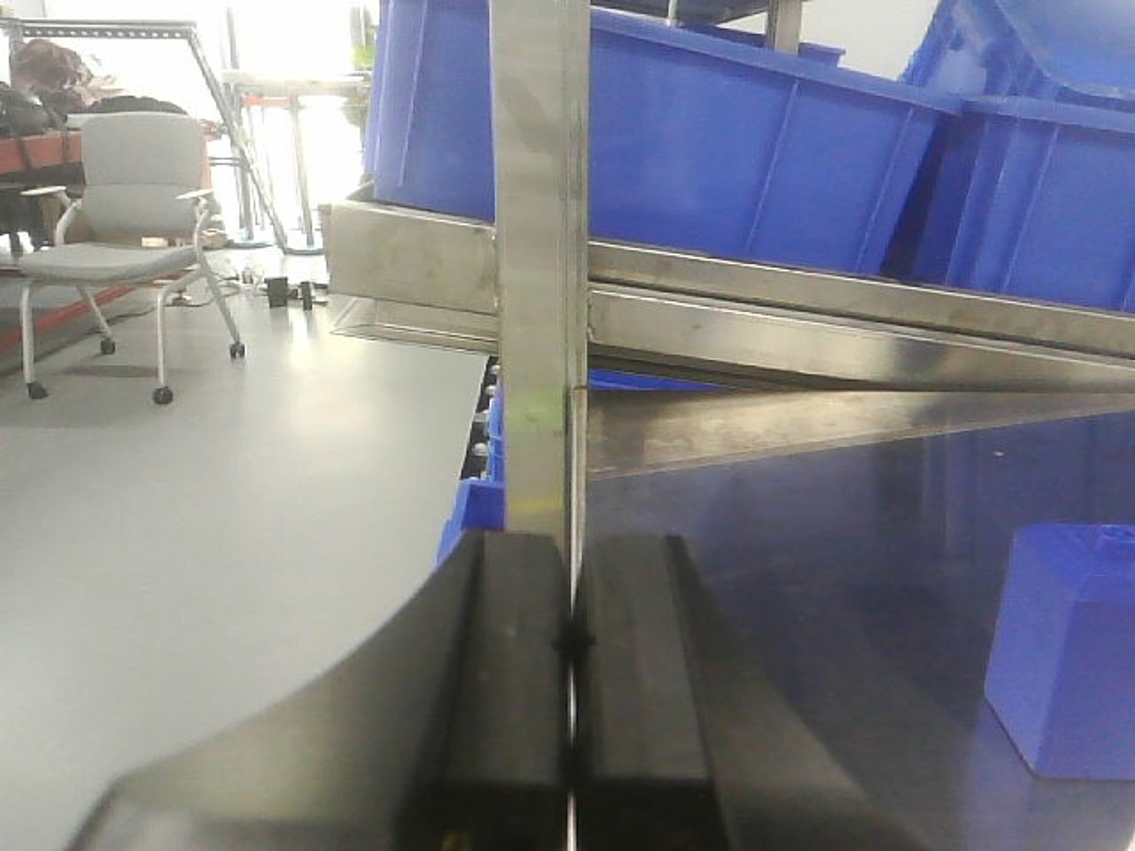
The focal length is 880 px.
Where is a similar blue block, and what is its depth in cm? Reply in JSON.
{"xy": [1061, 660], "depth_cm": 26.9}
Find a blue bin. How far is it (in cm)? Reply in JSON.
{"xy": [1031, 217], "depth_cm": 66.6}
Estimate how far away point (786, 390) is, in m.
0.647
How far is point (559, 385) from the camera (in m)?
0.617
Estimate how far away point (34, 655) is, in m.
1.484
